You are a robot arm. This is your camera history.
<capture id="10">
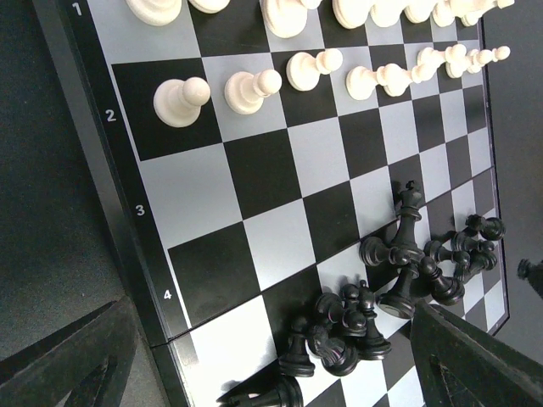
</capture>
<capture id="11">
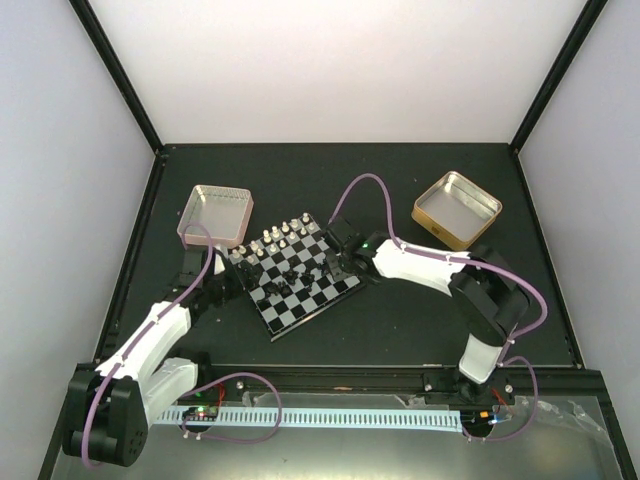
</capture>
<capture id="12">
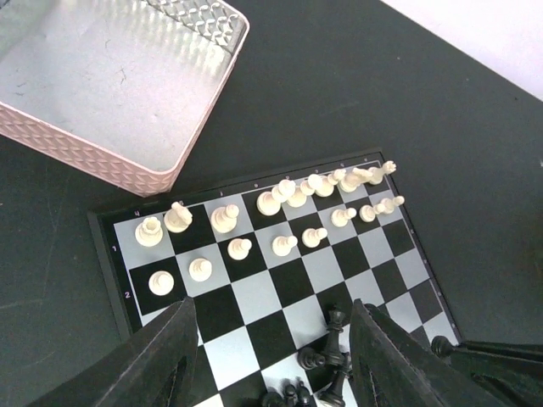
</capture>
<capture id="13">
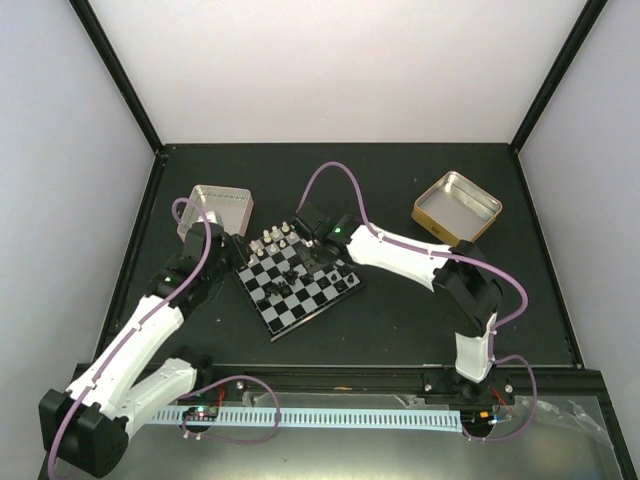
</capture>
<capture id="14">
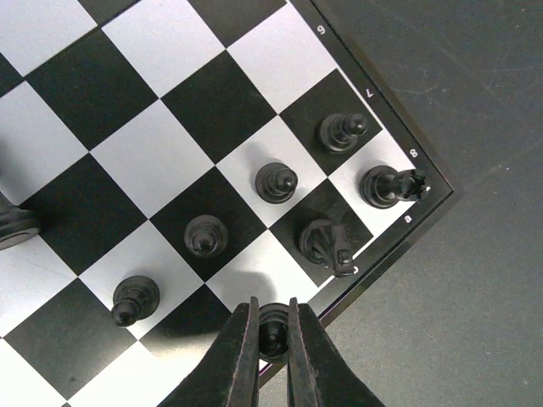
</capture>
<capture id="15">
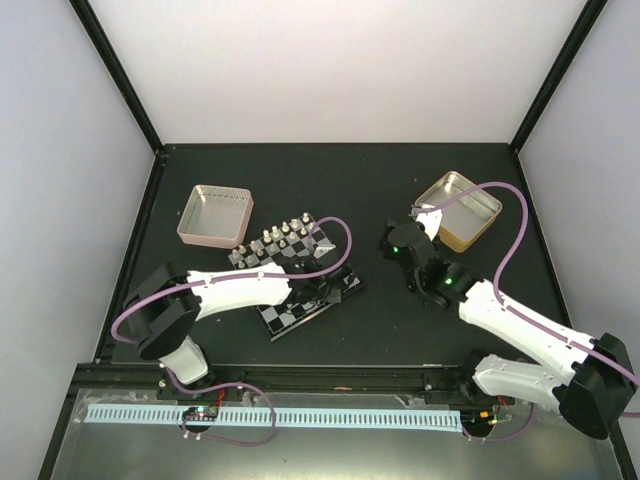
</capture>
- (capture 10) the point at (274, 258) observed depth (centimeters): 14.3
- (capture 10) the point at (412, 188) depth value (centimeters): 18.5
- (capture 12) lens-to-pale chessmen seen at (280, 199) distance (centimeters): 24.8
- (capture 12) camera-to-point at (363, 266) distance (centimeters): 29.4
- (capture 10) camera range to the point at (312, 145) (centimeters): 15.2
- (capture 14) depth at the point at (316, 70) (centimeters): 13.2
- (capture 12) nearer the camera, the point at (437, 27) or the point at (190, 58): point at (190, 58)
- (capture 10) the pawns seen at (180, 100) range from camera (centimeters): 10.3
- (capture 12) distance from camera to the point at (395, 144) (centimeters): 38.5
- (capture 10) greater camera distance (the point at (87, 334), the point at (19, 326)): point at (19, 326)
